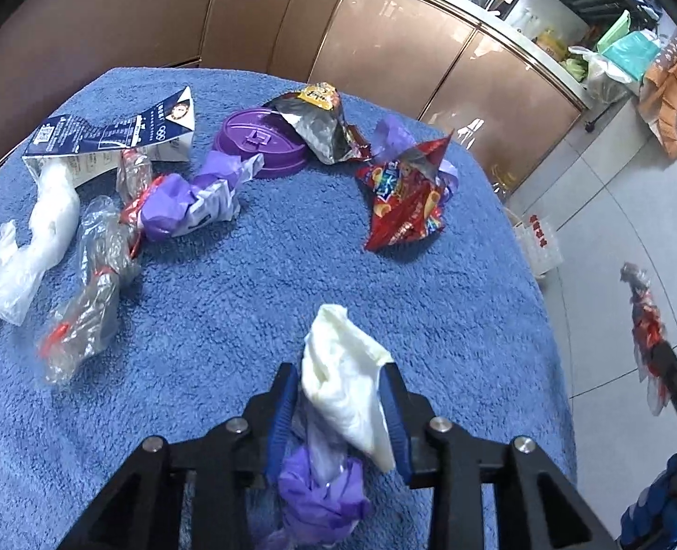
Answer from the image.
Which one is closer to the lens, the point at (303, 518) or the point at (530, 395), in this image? The point at (303, 518).
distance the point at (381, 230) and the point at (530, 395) 177 mm.
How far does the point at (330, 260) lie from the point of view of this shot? 180 mm.
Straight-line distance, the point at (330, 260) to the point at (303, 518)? 143 mm.
